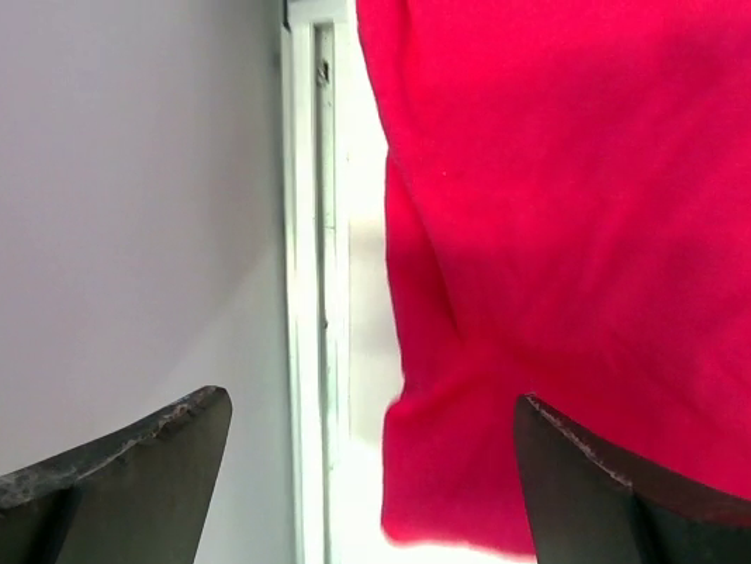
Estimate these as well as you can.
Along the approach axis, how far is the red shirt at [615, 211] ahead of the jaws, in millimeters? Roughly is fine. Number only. 43
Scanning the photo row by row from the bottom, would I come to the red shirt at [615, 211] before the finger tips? no
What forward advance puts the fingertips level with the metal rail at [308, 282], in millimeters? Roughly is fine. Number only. 94
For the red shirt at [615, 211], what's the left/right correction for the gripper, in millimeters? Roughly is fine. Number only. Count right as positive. 68
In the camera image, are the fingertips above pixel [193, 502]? yes
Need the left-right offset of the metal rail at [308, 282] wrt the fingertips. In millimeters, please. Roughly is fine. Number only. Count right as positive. -30
